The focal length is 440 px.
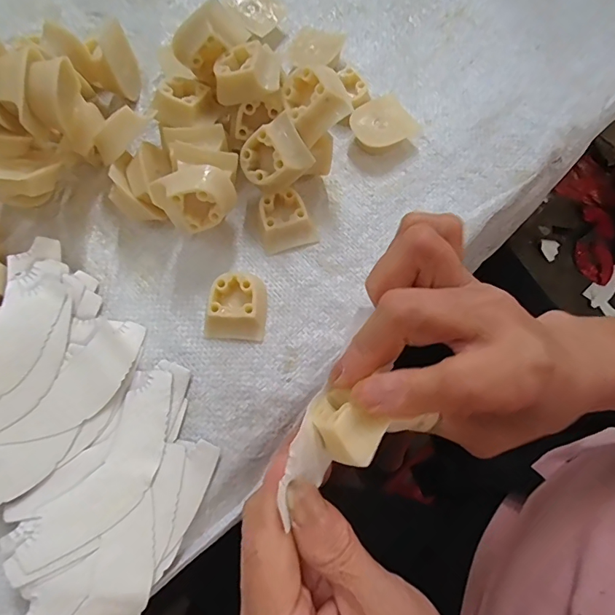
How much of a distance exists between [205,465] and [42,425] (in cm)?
9.4

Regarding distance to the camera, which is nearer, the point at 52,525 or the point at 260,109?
the point at 52,525

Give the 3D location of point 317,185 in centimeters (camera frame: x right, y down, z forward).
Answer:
(0.7, -8.9, 31.8)

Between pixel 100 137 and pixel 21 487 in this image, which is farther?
pixel 100 137

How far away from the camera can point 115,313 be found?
0.285 m

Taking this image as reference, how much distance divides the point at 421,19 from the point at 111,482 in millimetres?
414

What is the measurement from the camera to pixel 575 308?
1060 millimetres

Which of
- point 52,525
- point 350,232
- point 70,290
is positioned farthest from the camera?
point 350,232

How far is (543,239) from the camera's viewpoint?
3.533 ft

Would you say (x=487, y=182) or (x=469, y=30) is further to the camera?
(x=469, y=30)

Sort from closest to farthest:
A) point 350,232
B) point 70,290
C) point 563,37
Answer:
point 70,290 → point 350,232 → point 563,37

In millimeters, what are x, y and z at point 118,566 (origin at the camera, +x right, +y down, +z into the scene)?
(-102, 140, 235)

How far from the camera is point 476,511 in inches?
13.11

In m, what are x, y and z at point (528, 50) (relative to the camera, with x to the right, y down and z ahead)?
(0.178, -0.207, 0.352)

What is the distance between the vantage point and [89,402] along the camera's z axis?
258 mm

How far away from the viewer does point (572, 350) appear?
0.635 feet

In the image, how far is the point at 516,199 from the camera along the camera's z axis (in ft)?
1.074

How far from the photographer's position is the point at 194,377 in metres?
0.273

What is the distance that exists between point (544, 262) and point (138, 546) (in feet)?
3.625

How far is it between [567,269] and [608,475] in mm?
941

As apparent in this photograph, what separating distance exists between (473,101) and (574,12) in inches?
5.22

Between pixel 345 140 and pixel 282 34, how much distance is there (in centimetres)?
11.6

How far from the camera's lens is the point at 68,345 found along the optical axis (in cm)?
25.9
